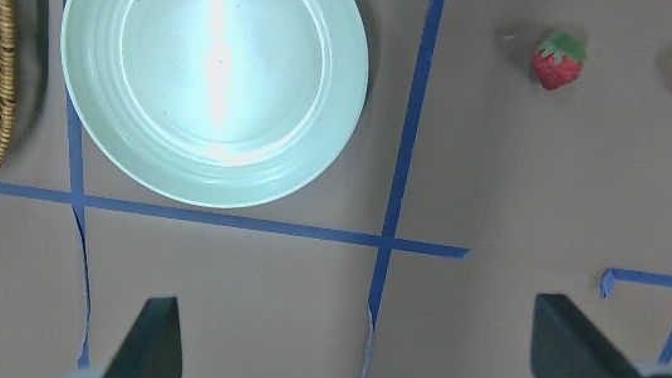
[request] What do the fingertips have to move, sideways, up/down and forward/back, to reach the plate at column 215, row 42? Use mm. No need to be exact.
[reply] left by 80, up by 71, forward by 242
